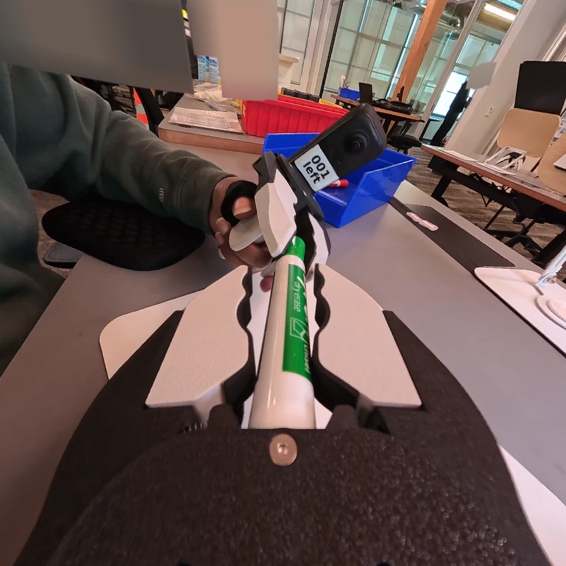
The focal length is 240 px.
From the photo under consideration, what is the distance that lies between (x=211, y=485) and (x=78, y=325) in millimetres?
227

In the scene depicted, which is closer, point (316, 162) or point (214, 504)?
point (214, 504)

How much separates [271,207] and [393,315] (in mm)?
94

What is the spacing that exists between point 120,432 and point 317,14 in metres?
7.437

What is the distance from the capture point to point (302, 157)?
0.234 m

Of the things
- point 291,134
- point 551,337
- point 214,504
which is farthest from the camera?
point 291,134

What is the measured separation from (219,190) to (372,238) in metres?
0.293

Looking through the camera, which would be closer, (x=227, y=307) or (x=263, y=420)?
(x=263, y=420)

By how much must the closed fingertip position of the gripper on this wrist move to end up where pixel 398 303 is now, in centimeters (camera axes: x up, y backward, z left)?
(-3.5, -16.0, -14.8)

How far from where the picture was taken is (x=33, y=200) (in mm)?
236

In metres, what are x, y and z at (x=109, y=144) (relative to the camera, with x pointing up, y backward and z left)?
(0.174, -0.297, 0.217)

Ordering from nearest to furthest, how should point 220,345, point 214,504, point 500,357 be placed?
1. point 214,504
2. point 220,345
3. point 500,357

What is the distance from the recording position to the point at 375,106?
3039 mm

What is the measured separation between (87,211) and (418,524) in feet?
1.315

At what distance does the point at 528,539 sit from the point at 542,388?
12.16 inches

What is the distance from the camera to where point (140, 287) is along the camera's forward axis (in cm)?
24.8

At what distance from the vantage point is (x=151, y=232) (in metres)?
0.294

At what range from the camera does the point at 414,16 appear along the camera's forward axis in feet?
16.299

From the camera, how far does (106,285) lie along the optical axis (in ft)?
0.793

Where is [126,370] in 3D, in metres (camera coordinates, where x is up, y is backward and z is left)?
(-0.026, -0.070, 0.046)

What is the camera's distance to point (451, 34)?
4559 millimetres

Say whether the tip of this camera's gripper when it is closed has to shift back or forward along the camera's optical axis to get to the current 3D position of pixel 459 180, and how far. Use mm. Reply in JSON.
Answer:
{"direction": "forward", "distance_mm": 1696}

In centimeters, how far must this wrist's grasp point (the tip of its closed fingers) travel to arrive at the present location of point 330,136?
14.8

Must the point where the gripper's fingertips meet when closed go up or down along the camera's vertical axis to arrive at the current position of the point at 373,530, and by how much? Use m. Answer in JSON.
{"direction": "down", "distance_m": 0.049}

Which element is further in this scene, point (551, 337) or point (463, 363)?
point (551, 337)

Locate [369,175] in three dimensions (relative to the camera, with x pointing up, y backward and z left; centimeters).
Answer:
(16.8, -37.2, -13.6)

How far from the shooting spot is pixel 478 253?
464 millimetres
